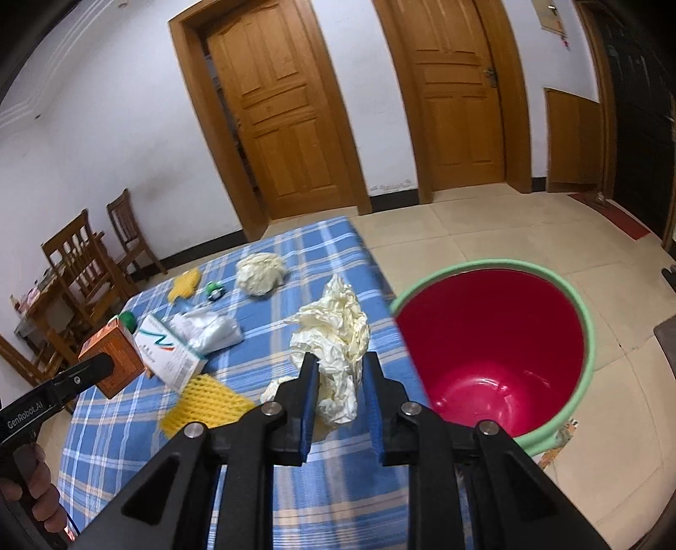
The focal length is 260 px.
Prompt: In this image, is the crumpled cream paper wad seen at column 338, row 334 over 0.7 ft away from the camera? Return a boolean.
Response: false

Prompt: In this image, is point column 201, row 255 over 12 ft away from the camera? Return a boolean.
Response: false

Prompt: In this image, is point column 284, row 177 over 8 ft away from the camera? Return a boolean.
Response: false

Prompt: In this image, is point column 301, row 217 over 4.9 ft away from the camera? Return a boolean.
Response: true

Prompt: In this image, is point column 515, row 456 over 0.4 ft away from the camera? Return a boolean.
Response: false

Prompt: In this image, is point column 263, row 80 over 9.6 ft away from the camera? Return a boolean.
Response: false

